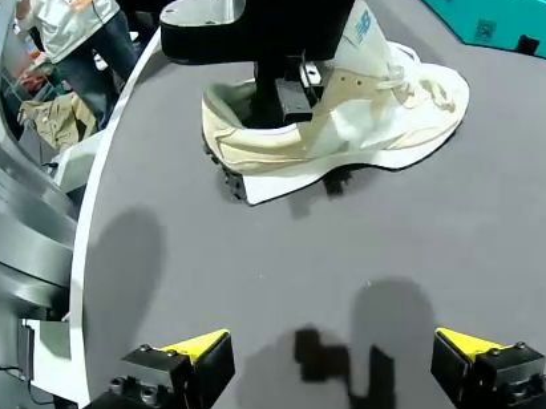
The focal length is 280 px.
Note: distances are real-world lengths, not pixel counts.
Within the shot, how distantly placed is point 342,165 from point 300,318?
0.159 m

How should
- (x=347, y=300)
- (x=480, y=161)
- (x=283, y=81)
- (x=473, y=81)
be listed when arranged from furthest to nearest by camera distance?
(x=473, y=81), (x=480, y=161), (x=347, y=300), (x=283, y=81)

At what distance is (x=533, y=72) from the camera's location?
1.001 ft

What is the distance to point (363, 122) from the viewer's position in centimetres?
22.7

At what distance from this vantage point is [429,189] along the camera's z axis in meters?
0.253

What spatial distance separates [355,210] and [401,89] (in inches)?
4.87

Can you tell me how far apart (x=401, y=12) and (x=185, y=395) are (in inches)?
25.14

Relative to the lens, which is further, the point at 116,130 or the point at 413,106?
the point at 116,130

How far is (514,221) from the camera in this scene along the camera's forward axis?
0.703 feet

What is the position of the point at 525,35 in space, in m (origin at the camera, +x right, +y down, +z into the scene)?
(0.433, -0.345, 0.291)

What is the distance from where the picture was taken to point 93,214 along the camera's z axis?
1.160 feet

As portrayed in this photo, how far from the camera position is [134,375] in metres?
0.063

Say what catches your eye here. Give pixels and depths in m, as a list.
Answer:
- shoe (342, 114): 0.220 m

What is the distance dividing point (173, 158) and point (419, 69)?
0.303 m

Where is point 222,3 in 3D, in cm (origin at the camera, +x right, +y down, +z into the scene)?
(-3.7, -11.9, 13.5)

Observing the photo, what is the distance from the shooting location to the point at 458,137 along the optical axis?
27.4cm

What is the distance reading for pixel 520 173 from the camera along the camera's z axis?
0.769ft

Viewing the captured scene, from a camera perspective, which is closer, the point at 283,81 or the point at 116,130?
the point at 283,81
